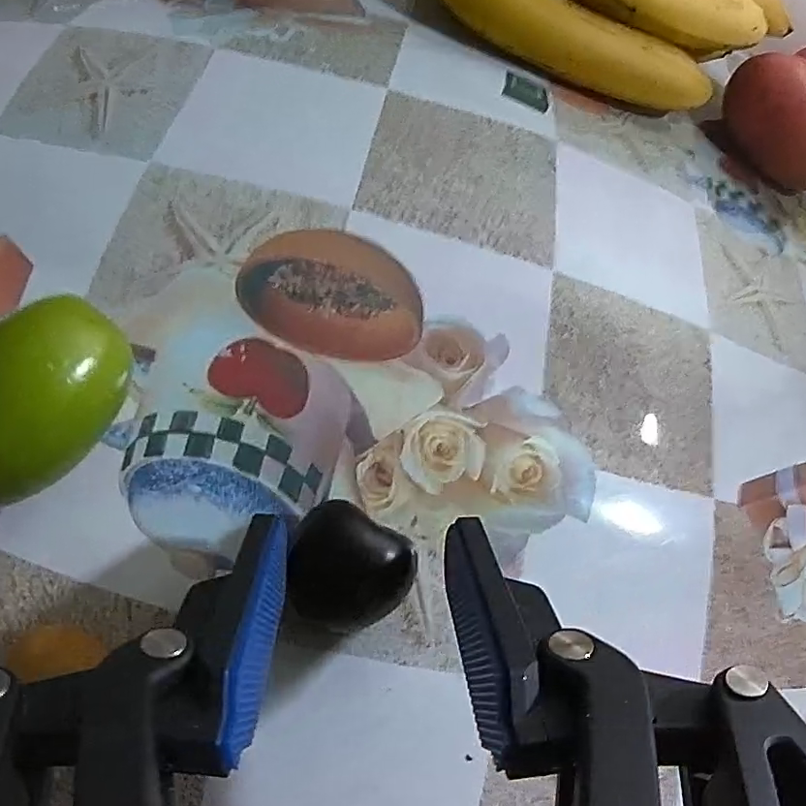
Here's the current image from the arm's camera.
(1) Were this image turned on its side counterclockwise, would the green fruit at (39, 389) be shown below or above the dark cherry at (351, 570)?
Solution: Below
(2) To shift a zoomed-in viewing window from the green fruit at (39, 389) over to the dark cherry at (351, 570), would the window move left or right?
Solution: Right
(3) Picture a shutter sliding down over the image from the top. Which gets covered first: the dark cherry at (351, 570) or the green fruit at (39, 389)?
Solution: The green fruit
